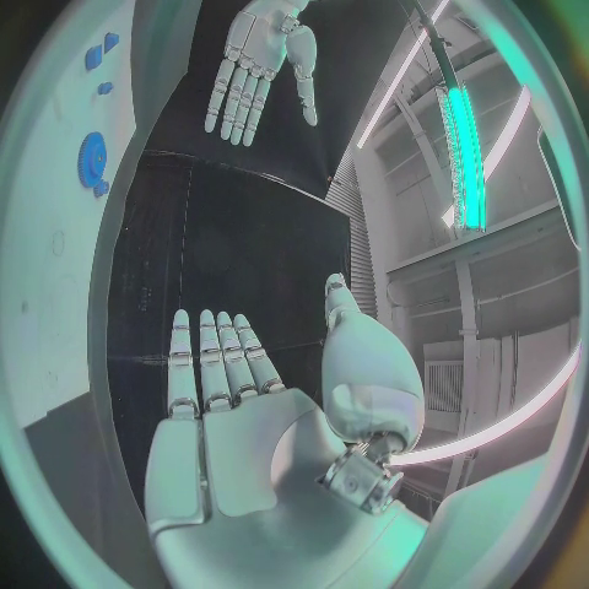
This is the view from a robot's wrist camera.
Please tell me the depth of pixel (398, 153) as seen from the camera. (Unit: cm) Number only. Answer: 189.3
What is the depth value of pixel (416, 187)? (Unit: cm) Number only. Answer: 173.6
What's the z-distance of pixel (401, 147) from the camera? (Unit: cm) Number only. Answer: 181.1
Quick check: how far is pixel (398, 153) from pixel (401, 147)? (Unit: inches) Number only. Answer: 4.0
